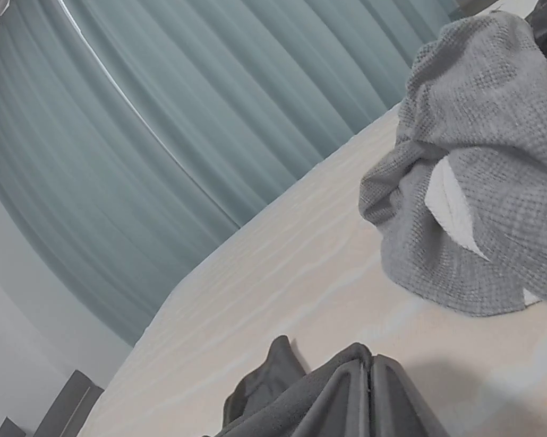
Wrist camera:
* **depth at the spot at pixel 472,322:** 10.3 centimeters
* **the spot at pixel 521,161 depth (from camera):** 8.2 centimeters
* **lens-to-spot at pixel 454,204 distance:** 12.3 centimeters
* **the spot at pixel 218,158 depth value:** 145.4 centimeters
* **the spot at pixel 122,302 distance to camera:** 205.7 centimeters
